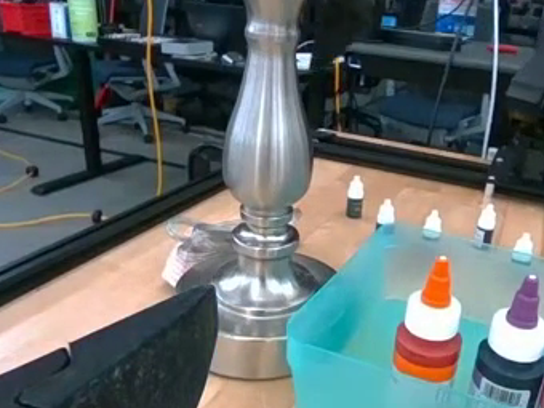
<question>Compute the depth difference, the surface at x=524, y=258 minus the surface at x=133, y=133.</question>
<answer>About -11.8 ft</answer>
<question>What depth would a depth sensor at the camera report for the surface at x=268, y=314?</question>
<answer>About 1.2 ft</answer>
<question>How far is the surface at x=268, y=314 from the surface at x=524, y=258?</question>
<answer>About 0.7 ft</answer>
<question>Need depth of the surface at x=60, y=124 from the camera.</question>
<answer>About 13.7 ft</answer>
